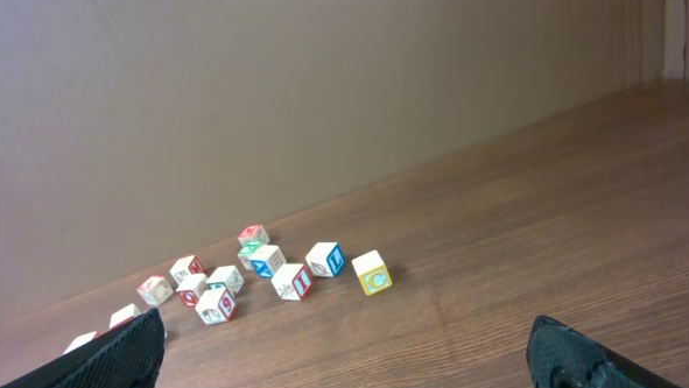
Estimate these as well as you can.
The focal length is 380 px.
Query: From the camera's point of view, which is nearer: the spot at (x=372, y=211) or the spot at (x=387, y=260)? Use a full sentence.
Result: Checking the spot at (x=372, y=211) against the spot at (x=387, y=260), the one with less depth is the spot at (x=387, y=260).
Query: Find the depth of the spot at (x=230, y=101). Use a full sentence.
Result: The scene depth at the spot at (x=230, y=101) is 22 inches.
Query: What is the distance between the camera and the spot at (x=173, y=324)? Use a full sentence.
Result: The camera sees the spot at (x=173, y=324) at a depth of 19 inches.
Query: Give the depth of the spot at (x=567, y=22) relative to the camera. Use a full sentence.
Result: From where the picture was taken, the spot at (x=567, y=22) is about 22 inches away.
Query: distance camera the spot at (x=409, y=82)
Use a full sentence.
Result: Along the camera's viewing axis, the spot at (x=409, y=82) is 23 inches out.
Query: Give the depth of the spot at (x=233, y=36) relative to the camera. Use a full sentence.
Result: Seen from the camera, the spot at (x=233, y=36) lies at a depth of 21 inches.
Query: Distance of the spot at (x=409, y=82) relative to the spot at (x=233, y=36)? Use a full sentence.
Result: The vector from the spot at (x=233, y=36) to the spot at (x=409, y=82) has a length of 10 inches.
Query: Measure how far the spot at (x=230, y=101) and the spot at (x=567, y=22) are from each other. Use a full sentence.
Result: The direct distance between the spot at (x=230, y=101) and the spot at (x=567, y=22) works out to 20 inches.
